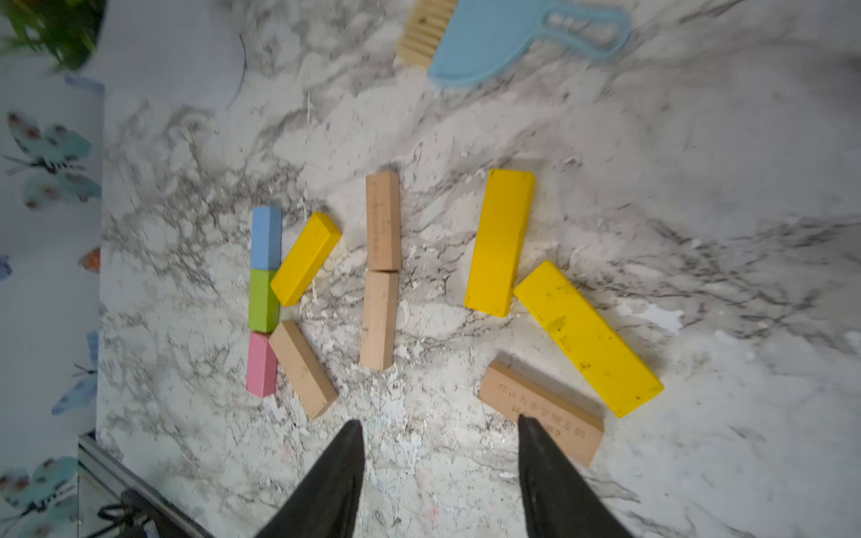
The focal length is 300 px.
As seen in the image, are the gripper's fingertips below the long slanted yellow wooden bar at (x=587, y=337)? Yes.
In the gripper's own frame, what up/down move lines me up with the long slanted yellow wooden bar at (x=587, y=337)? Down: 2.9 centimetres.
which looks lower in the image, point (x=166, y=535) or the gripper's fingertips Point (x=166, y=535).
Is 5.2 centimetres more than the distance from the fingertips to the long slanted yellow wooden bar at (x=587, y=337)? No.
